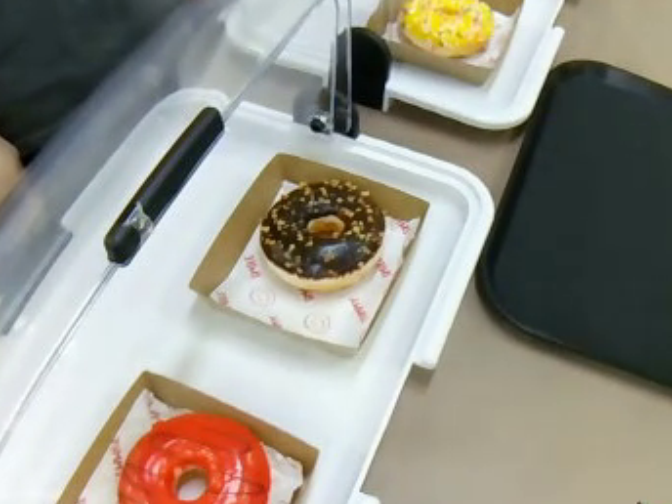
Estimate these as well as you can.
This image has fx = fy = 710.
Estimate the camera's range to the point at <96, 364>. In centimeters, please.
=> 48.5 centimeters
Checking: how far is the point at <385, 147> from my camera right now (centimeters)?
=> 58.4 centimeters
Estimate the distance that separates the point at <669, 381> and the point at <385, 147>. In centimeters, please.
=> 29.3 centimeters
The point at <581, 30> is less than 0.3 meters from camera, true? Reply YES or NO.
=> NO
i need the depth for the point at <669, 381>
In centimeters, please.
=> 47.4 centimeters
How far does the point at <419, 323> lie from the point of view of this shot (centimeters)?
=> 50.3 centimeters
